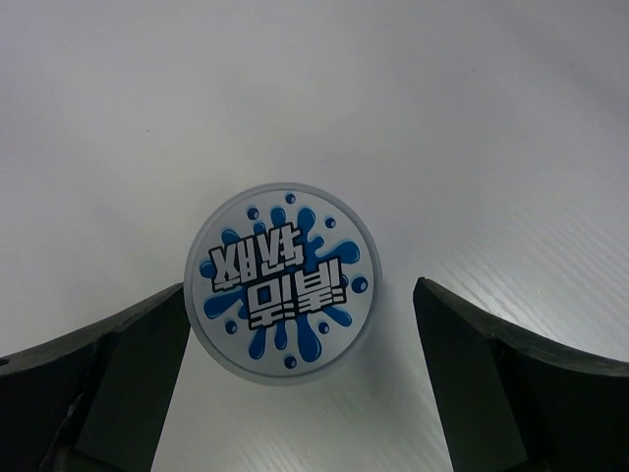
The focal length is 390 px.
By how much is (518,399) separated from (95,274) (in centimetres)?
19.9

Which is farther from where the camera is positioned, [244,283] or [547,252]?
[547,252]

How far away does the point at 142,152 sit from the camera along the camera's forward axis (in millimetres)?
209

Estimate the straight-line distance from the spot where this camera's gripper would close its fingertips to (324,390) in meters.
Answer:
0.058

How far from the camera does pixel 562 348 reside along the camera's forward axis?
0.270ft

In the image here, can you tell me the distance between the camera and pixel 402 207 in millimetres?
188

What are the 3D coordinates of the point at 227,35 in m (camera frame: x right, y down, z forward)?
(-0.050, -0.114, 0.216)

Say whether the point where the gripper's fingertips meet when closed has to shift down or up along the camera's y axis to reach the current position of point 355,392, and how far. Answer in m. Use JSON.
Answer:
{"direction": "down", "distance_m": 0.051}

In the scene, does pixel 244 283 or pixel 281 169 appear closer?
pixel 244 283

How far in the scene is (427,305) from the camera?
0.134 meters

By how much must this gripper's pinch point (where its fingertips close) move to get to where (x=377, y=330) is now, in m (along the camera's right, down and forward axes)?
(0.034, 0.023, 0.030)

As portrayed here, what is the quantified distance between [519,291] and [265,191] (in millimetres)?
126

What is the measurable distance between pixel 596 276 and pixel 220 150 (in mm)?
190

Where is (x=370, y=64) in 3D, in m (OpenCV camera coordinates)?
(0.028, -0.091, 0.203)

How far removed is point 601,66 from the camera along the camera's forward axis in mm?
189

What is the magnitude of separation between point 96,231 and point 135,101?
0.246ft

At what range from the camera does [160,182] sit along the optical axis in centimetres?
20.5

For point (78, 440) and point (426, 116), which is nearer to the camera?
point (78, 440)

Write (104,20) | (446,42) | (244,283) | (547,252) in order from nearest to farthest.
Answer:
(244,283), (547,252), (446,42), (104,20)

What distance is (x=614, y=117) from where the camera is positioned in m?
0.184

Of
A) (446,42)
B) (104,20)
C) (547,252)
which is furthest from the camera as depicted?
(104,20)

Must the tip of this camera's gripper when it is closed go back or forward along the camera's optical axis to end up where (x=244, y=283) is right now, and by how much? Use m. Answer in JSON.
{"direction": "back", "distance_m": 0.028}

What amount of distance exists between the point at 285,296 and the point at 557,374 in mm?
75

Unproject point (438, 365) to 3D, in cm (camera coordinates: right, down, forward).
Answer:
(3.8, 3.9, 12.1)

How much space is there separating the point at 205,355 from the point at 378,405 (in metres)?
0.084

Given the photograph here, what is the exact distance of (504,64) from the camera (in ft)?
0.639

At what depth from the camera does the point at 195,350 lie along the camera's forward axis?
188 mm
